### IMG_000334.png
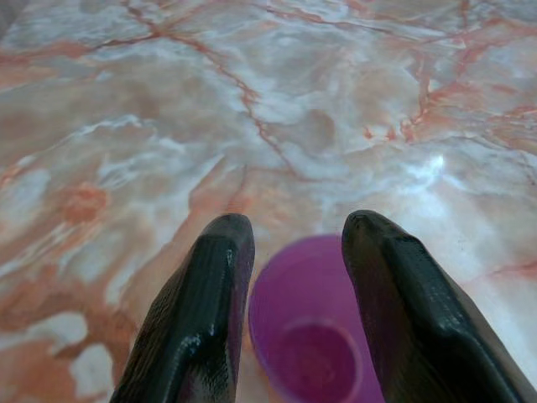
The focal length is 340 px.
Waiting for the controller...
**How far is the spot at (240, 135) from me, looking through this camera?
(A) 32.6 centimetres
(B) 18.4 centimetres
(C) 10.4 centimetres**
A

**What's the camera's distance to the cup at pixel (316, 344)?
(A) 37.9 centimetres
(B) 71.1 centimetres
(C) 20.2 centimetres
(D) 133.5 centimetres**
C

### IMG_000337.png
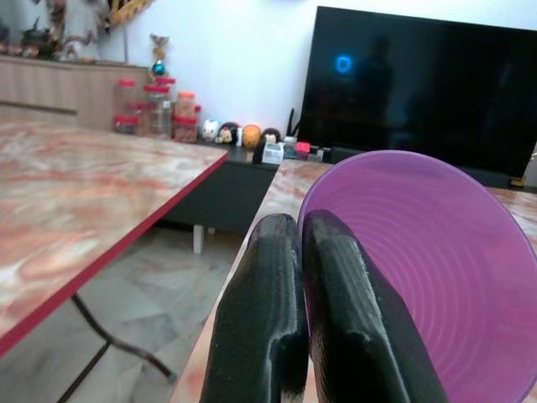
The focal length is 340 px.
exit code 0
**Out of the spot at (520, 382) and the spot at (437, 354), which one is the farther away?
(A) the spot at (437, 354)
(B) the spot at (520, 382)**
A

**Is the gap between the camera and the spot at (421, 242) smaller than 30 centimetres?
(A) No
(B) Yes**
B

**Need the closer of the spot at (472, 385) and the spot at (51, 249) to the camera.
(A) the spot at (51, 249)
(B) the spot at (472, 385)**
B

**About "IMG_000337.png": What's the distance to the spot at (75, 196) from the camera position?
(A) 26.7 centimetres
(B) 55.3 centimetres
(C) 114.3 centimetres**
B

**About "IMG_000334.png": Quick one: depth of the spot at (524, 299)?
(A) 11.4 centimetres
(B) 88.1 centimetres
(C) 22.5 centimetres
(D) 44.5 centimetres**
C

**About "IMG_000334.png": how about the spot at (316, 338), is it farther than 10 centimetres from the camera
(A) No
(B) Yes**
B

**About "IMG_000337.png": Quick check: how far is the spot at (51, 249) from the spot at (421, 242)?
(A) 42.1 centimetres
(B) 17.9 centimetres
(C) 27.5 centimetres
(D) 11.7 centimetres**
A

